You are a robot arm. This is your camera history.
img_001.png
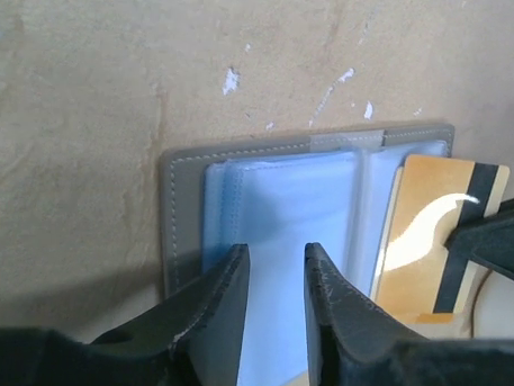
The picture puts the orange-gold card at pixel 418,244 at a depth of 21.5 centimetres.
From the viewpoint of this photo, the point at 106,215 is 13.0 centimetres away.
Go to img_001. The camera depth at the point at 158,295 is 14.8 centimetres.
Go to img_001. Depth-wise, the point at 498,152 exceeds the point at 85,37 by 15.7 centimetres.
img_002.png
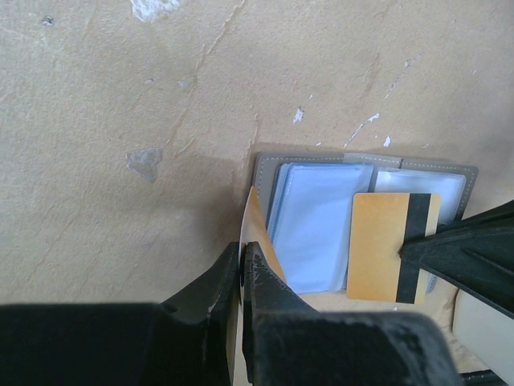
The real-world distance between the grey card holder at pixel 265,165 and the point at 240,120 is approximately 2.9 centimetres.
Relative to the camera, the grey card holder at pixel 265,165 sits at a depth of 17.7 centimetres.
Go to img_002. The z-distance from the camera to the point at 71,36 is 12.2 centimetres.
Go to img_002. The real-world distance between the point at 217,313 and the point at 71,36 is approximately 12.3 centimetres.
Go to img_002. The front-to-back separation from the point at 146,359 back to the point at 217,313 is 3.9 centimetres.
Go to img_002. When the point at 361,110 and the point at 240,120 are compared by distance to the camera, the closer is the point at 240,120.
